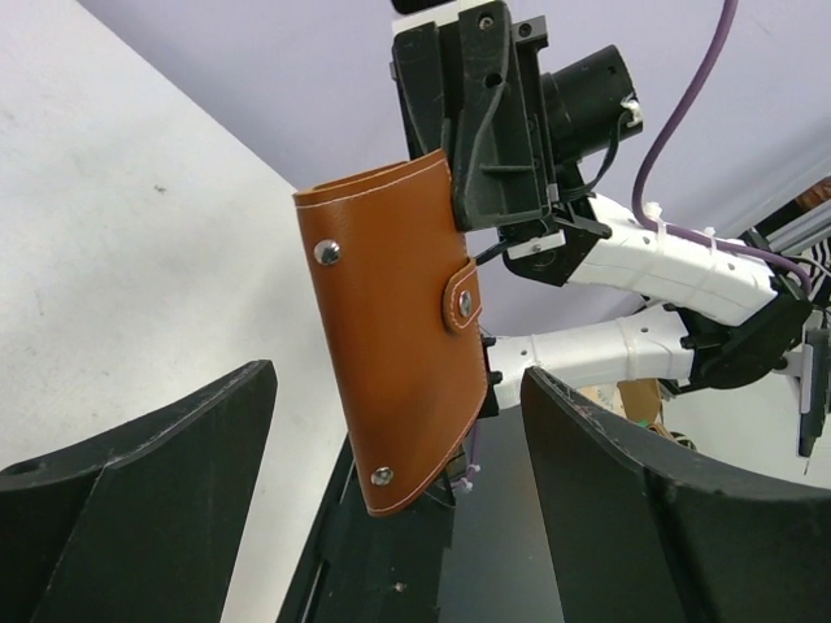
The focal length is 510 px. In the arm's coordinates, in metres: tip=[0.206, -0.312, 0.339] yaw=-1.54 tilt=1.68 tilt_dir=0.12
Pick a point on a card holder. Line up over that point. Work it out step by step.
Card holder: pixel (394, 271)
Spot straight below the gripper: (394, 376)
Error right in the picture ≈ -0.016 m
Error up in the picture ≈ 0.019 m
Picture right, in the arm's axes = (cos(yaw), sin(yaw)) = (cos(-1.54), sin(-1.54)) = (0.031, -1.000)
Picture up, in the arm's axes = (-sin(yaw), cos(yaw)) = (1.000, 0.031)
Move = error right × picture right + error up × picture up = -0.016 × (0.031, -1.000) + 0.019 × (1.000, 0.031) = (0.019, 0.017) m
Goal = tip + move = (0.206, -0.312) + (0.019, 0.017) = (0.225, -0.295) m
Length of the move = √(0.019² + 0.017²) = 0.025 m
Already lined up (within 0.02 m)? 0.025 ≥ 0.02, so no
